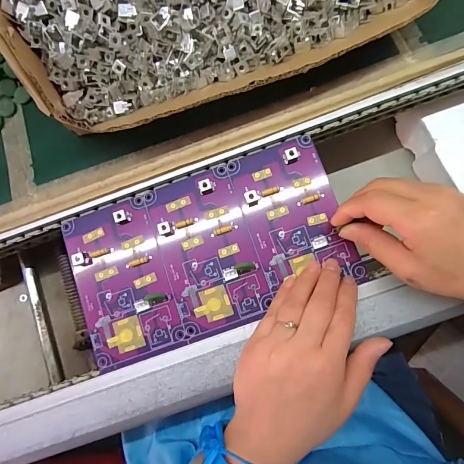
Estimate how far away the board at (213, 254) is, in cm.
31.2
